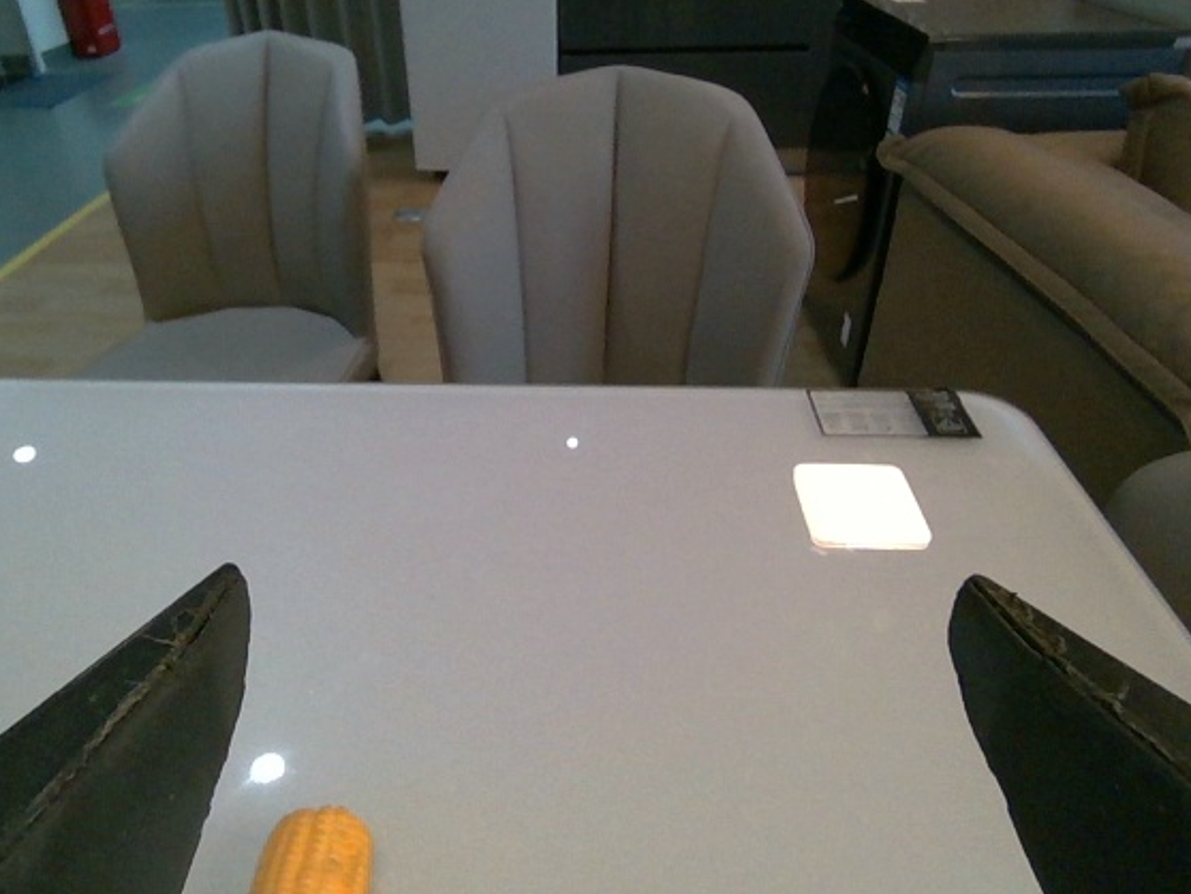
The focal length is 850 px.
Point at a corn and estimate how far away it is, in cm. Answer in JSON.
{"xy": [317, 854], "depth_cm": 37.4}
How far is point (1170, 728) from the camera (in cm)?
7.3
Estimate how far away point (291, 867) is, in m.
0.37
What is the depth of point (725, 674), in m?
0.53
